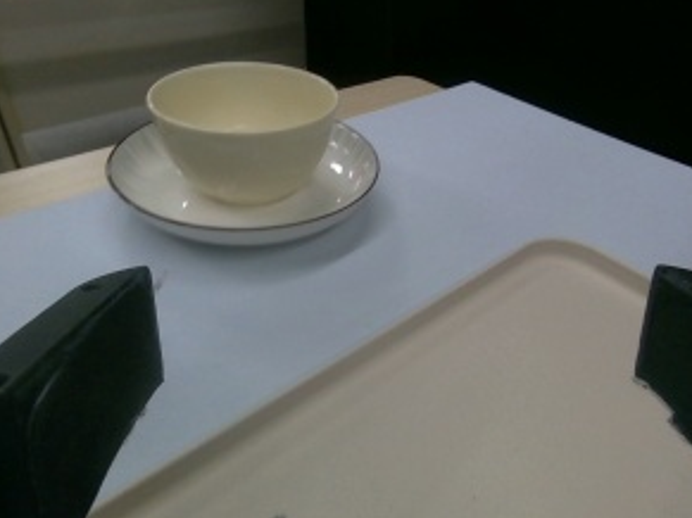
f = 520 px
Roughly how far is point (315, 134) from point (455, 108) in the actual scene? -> 261 mm
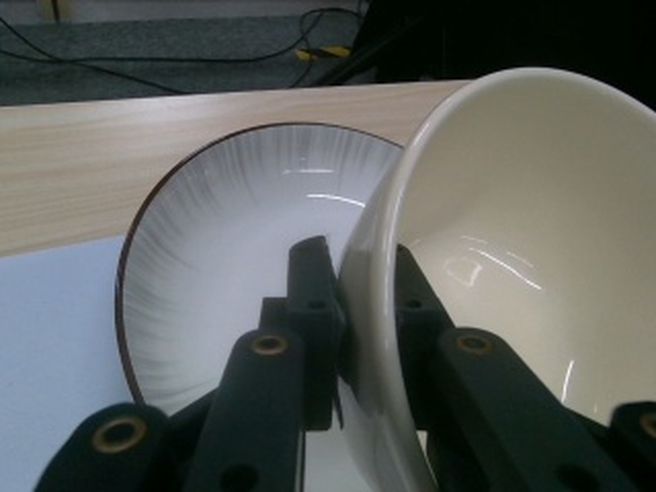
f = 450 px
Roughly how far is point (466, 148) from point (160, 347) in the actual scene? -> 114 mm
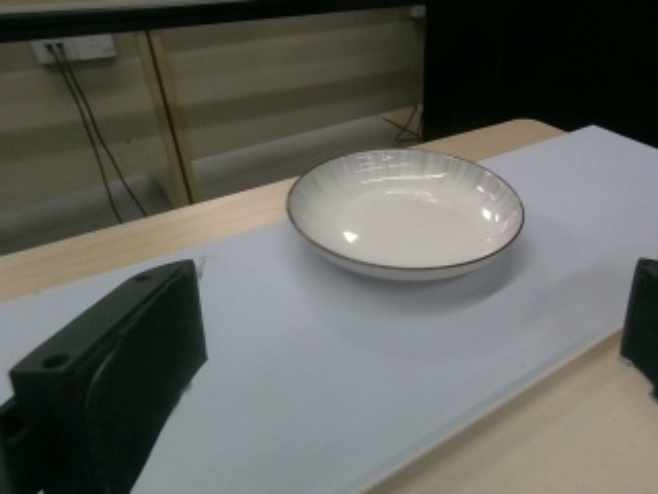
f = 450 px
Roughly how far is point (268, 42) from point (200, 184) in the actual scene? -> 533 mm
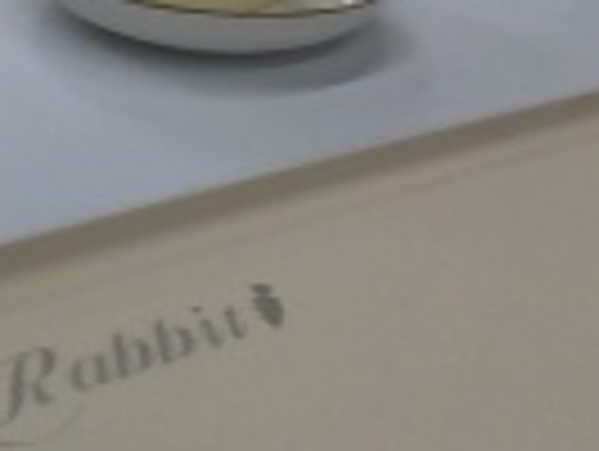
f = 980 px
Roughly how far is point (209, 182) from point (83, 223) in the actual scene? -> 72 mm
